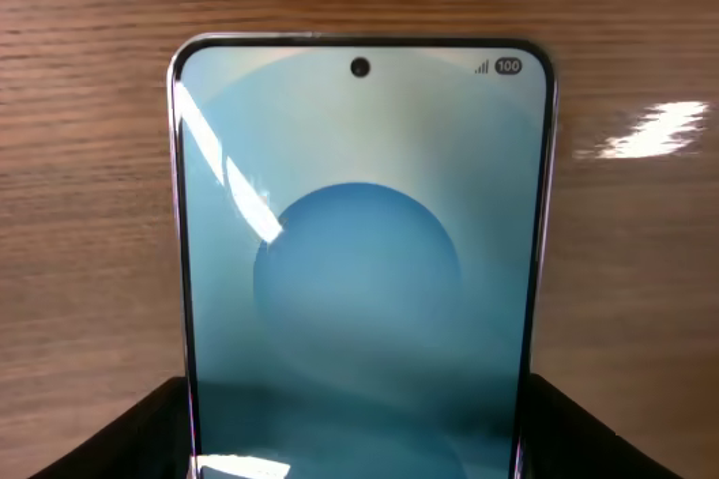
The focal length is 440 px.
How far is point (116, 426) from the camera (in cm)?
6.9
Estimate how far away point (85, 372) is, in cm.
14.8
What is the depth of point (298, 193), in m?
0.083
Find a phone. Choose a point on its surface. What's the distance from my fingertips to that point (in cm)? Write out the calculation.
Where the fingertips would meet: pixel (350, 402), depth ≈ 9.5 cm
Phone: pixel (361, 143), depth ≈ 8.1 cm
Forward = object depth − fingertip depth = 8.1 − 9.5 = -1.4 cm
Right of the fingertips ≈ 0.2 cm
Down from the fingertips ≈ -5.3 cm
Distance = √(forward² + right² + down²) = √((-1.4)² + 0.2² + (-5.3)²) = 5.5 cm
